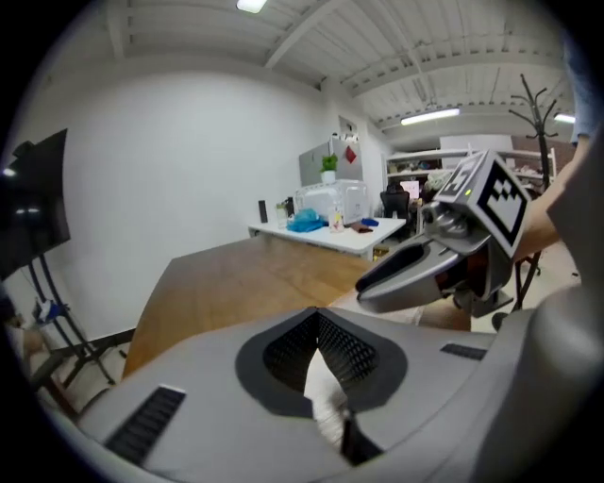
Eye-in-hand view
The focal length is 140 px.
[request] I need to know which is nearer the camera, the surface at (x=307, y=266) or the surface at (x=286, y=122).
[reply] surface at (x=307, y=266)
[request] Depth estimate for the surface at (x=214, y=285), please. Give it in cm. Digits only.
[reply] 32.1
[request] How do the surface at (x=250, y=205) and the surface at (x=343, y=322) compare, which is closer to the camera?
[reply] surface at (x=343, y=322)
